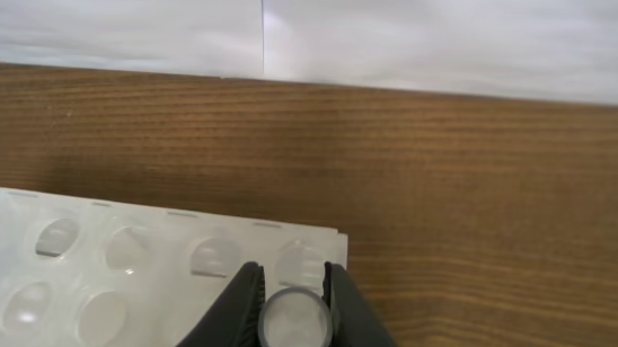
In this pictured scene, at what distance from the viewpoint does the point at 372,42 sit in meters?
0.258

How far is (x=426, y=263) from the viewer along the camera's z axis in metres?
0.225

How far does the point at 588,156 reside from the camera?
10.77 inches

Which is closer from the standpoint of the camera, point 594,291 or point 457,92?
point 594,291

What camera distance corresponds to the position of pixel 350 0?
9.09 inches

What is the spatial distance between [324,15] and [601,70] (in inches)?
8.08

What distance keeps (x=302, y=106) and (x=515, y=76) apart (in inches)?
6.32

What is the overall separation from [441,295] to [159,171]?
193 millimetres

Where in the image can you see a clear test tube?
(294, 326)

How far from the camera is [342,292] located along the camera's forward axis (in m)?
0.082

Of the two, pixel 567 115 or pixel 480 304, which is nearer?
pixel 480 304

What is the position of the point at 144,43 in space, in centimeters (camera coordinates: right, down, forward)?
(-12.2, -9.6, 26.6)

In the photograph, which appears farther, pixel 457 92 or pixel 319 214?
pixel 457 92

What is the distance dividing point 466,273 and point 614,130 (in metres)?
0.179

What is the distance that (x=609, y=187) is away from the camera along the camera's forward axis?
0.855ft

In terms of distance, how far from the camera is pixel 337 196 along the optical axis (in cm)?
24.3

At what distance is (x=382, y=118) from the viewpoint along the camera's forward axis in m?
0.279

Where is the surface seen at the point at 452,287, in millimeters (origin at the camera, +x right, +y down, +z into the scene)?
(84, 67, 218)
